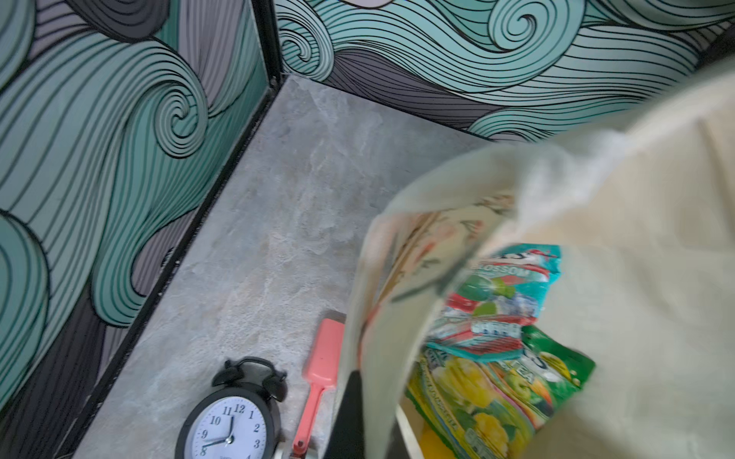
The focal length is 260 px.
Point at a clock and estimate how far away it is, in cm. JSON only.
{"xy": [231, 427], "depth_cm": 29.6}
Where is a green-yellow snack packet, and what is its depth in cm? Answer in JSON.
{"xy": [526, 381], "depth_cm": 21.8}
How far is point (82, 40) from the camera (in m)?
0.245
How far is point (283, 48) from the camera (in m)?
0.548
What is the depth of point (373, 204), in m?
0.468
